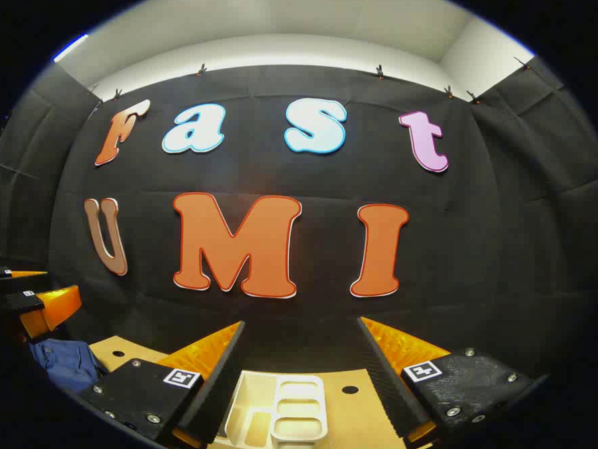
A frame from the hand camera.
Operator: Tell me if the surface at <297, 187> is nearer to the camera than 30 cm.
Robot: No
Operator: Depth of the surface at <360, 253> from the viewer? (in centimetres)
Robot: 58.7
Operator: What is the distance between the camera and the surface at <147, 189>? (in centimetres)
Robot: 56.2
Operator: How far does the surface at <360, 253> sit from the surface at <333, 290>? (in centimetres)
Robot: 14.0
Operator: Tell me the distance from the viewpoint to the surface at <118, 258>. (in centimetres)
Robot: 52.5
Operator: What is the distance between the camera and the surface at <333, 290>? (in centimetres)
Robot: 58.4
